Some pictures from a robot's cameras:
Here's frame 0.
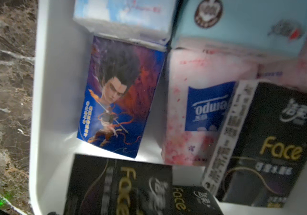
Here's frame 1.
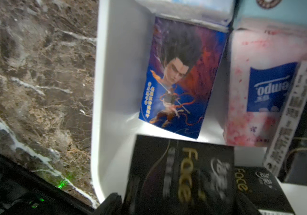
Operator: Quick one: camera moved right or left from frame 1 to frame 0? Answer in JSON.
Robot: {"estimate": "right"}
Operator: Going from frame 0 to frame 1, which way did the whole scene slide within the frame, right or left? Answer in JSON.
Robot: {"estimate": "right"}
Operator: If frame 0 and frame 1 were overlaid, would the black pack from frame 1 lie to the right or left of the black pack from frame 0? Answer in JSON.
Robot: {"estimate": "right"}
